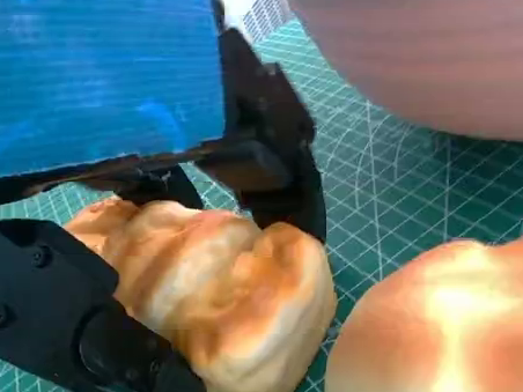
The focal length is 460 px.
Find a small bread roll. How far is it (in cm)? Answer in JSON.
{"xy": [236, 293], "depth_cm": 12.6}
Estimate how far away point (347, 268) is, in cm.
16.3
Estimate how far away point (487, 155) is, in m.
0.174
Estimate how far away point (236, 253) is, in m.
0.132
